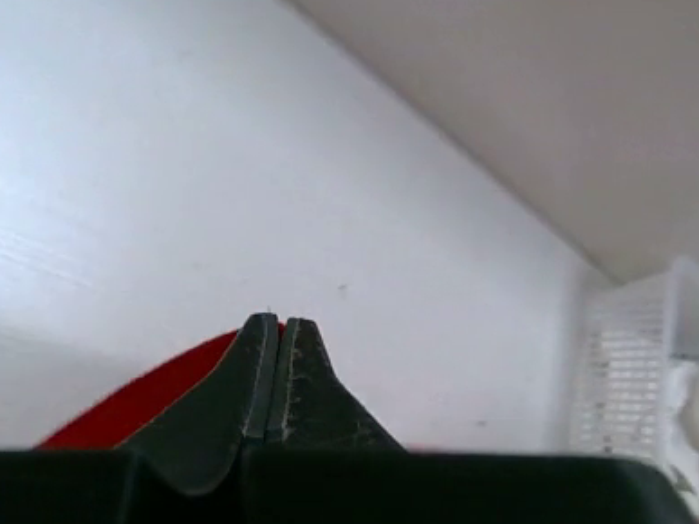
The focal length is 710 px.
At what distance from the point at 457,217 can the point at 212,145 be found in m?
0.256

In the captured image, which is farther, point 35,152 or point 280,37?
point 280,37

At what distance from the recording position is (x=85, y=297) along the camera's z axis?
0.373m

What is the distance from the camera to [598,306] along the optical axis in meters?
0.772

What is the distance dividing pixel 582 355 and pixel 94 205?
0.553 m

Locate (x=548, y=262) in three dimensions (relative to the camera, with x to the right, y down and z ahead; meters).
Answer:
(0.198, 0.001, 0.721)

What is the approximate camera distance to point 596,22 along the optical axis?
480mm

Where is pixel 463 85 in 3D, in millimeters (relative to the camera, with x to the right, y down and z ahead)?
(89, -139, 564)

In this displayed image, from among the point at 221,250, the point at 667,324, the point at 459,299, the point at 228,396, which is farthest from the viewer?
the point at 667,324

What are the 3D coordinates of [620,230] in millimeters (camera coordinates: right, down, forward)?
(268, -32, 718)

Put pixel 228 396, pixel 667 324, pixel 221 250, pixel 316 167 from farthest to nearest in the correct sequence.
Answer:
pixel 667 324, pixel 316 167, pixel 221 250, pixel 228 396

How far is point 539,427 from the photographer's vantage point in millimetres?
691

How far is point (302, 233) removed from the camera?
1.596 feet

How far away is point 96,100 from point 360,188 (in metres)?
0.211

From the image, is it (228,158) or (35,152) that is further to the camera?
(228,158)

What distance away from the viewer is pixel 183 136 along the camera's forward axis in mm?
421

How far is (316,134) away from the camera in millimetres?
502

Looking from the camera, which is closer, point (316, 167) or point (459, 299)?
point (316, 167)

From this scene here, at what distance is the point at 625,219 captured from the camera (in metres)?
0.699

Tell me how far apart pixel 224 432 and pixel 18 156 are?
0.315 metres

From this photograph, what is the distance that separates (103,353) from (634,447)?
1.735 ft

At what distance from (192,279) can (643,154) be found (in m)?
0.394

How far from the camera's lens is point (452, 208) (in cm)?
61.1
